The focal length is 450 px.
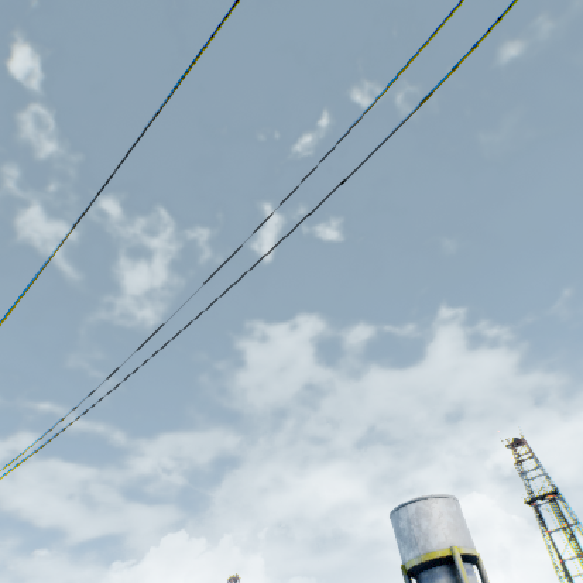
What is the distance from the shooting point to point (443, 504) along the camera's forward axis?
2369 cm

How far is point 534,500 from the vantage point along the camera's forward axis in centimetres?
6130

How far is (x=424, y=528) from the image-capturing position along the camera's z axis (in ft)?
74.9

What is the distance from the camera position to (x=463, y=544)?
22155mm

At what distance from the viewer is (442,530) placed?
2255 cm

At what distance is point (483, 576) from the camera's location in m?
22.2
